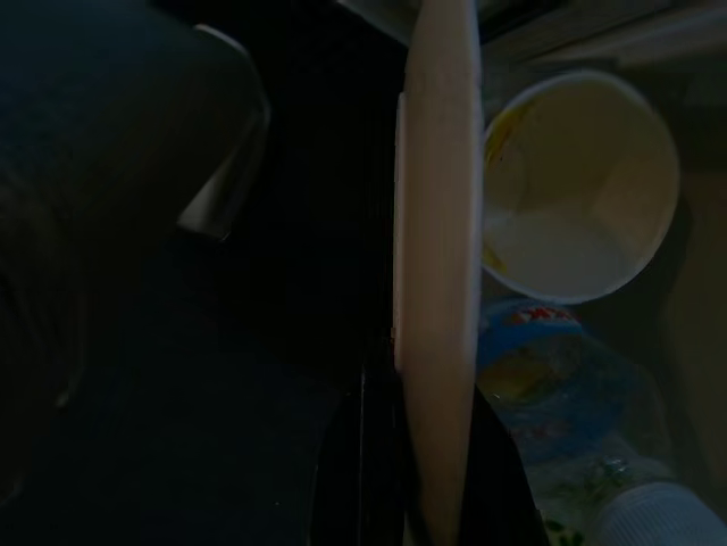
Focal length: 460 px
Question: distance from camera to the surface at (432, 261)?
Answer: 7 cm

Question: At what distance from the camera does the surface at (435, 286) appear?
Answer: 7 cm

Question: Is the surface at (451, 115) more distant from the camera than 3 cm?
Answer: yes

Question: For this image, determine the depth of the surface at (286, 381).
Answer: 60 cm

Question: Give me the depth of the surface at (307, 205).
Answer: 58 cm

